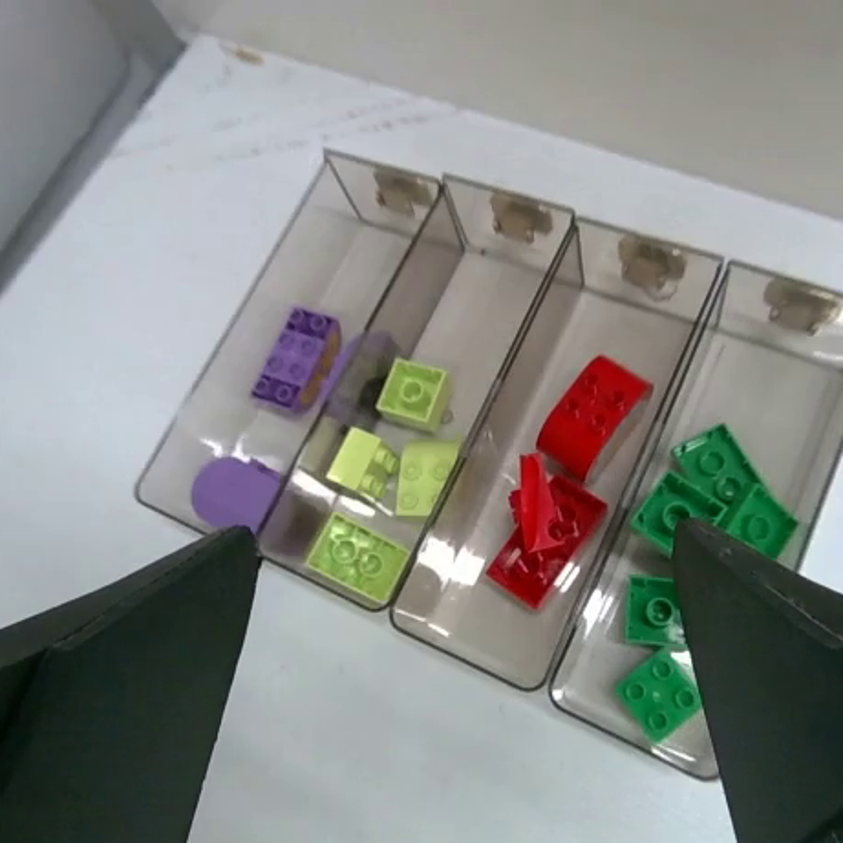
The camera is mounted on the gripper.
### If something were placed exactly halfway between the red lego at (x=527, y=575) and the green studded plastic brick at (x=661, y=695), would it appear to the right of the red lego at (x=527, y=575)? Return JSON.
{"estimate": "yes"}

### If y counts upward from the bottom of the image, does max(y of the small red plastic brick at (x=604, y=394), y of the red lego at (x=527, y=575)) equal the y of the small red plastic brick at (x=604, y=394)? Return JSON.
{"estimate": "yes"}

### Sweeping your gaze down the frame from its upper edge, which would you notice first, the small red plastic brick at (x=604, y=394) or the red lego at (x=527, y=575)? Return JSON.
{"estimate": "the small red plastic brick"}

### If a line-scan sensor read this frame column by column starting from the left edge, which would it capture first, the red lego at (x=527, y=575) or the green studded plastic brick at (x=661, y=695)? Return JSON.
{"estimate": "the red lego"}

